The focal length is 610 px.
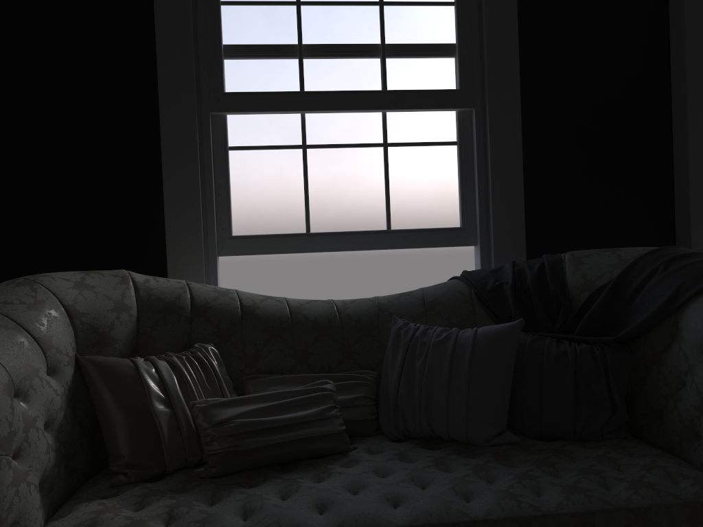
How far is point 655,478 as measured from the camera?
5.92 ft

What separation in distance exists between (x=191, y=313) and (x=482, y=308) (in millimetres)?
1215

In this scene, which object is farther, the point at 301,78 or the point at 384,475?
the point at 301,78

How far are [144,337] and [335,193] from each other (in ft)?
4.21

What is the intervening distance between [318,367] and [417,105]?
1492 millimetres

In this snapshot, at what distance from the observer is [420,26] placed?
317 centimetres

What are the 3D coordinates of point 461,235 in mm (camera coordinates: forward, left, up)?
(3247, -588, 213)

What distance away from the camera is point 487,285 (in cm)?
265

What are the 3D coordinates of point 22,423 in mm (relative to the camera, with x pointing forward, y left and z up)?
(1709, 922, -416)

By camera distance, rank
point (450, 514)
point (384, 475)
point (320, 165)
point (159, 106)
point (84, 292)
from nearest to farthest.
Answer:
1. point (450, 514)
2. point (384, 475)
3. point (84, 292)
4. point (159, 106)
5. point (320, 165)

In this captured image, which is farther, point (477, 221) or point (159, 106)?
point (477, 221)

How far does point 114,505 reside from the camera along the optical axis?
1.77m

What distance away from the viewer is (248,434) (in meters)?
2.00

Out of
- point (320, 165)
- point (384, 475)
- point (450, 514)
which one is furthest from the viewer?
point (320, 165)

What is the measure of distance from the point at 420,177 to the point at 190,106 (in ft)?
4.02

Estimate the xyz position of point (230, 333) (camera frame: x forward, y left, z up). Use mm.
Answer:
(2485, 495, -235)

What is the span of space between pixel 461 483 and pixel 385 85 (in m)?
2.09

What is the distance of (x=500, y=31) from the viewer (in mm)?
3161

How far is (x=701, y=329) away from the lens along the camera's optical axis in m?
2.00

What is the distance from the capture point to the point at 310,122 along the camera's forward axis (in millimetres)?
3175

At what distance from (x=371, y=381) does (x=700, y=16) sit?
2.70m

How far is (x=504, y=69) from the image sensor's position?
10.4ft

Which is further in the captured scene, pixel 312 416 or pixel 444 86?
pixel 444 86
